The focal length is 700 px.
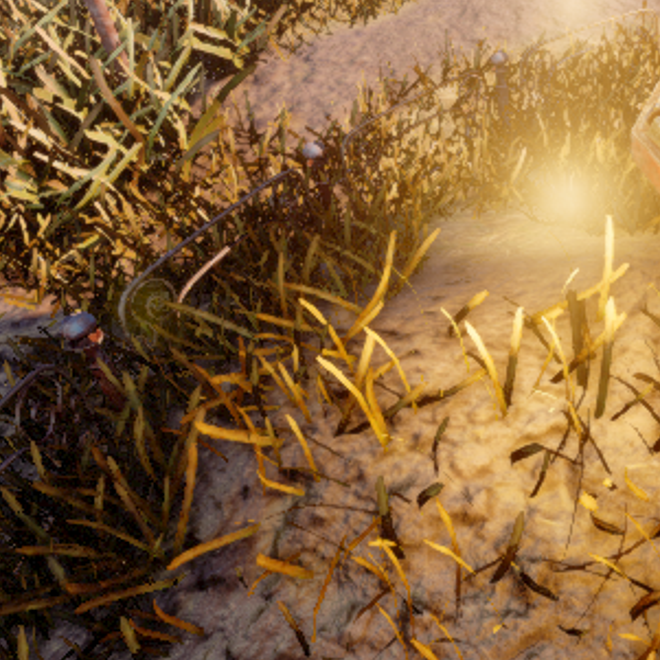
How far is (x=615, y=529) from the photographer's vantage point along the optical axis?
175cm

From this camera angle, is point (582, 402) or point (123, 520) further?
point (123, 520)

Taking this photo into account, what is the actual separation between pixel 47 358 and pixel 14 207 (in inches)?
75.0

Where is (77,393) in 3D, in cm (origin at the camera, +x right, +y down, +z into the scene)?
(-113, 29, 356)

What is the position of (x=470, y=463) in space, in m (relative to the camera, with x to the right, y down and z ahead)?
(0.48, 0.45, 2.32)

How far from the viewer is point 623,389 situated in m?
2.34

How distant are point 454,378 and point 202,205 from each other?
3.37 meters

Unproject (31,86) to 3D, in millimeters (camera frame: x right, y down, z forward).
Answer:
(-2683, -2275, 7136)

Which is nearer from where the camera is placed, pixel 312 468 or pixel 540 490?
pixel 540 490

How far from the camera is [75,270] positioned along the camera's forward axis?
211 inches

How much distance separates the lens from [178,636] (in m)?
2.40

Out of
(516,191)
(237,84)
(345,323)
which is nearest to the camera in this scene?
(345,323)

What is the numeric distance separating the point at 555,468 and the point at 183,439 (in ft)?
5.18

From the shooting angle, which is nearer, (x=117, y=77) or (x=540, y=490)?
(x=540, y=490)

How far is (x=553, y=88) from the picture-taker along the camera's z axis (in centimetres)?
628

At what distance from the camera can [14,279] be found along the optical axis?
597 cm

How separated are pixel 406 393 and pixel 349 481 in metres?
0.41

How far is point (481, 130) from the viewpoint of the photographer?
573 centimetres

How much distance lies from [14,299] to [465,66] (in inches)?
174

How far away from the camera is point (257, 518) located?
2569mm

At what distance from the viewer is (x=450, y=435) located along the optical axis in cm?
244

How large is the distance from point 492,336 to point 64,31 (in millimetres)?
7422

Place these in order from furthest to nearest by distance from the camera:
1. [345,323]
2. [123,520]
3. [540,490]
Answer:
[345,323] > [123,520] > [540,490]
